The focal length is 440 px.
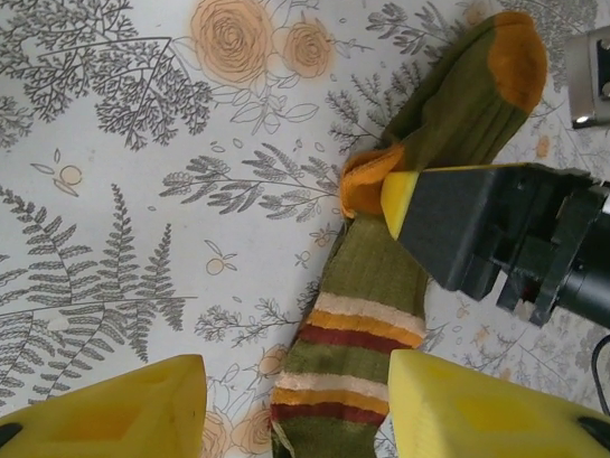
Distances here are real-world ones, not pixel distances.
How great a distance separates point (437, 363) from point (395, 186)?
14.2 cm

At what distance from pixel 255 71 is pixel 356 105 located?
65 millimetres

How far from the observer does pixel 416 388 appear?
0.075 metres

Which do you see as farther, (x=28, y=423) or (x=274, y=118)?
(x=274, y=118)

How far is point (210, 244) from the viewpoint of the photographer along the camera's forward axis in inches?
7.89

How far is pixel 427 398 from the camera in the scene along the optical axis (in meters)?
0.071

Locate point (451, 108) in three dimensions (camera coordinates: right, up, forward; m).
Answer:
(0.083, 0.069, 0.248)

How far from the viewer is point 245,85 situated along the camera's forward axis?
19.7 centimetres

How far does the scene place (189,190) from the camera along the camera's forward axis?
0.622 ft

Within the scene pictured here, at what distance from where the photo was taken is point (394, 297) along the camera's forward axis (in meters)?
0.238

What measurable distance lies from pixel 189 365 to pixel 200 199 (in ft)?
0.391

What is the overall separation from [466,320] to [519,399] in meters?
0.285

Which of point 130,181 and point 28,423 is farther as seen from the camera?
point 130,181

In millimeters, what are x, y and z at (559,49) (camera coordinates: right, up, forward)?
(209, 147, 357)

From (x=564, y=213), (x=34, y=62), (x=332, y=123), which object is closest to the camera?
(x=34, y=62)

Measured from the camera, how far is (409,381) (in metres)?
0.079

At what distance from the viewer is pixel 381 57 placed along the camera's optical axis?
0.799 feet

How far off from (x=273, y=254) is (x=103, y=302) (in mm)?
83

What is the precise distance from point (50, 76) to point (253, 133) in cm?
8.6

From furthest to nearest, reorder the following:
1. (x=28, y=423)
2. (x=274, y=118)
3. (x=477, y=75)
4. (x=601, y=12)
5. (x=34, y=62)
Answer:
(x=601, y=12)
(x=477, y=75)
(x=274, y=118)
(x=34, y=62)
(x=28, y=423)

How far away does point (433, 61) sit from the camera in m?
0.270

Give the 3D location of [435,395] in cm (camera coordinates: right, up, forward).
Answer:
(2.1, -2.7, 7.2)

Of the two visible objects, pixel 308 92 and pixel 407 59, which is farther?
pixel 407 59
